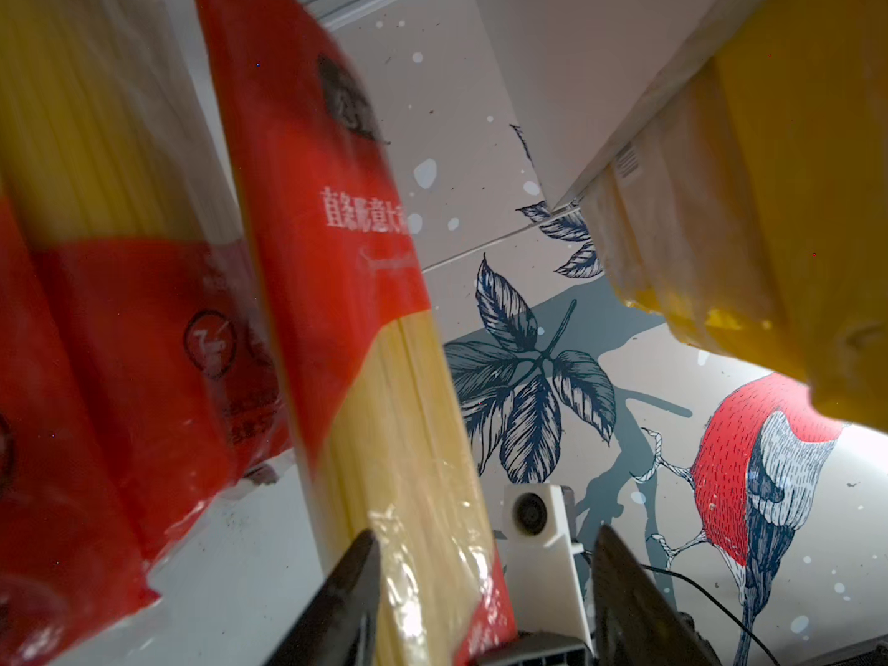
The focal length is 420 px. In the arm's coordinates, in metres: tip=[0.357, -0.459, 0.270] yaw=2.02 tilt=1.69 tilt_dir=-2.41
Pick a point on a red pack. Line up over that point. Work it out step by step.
Red pack: at (15, 561)
Where the gripper would land: (480, 547)
Offset right in the picture ≈ -0.043 m
Offset up in the picture ≈ -0.017 m
Picture right, in the arm's axes = (cos(yaw), sin(yaw)) = (cos(2.02), sin(2.02)) = (-0.434, 0.901)
Picture up, in the arm's axes = (-sin(yaw), cos(yaw)) = (-0.901, -0.434)
Move = offset right * picture right + offset up * picture up = -0.043 * (-0.434, 0.901) + (-0.017) * (-0.901, -0.434) = (0.034, -0.031) m
New position = tip + move = (0.357, -0.459) + (0.034, -0.031) = (0.391, -0.490) m
Length of the move = sqrt(0.034^2 + (-0.031)^2) = 0.046 m
Lined up to begin with (within 0.02 m)? 0.046 >= 0.02, so no
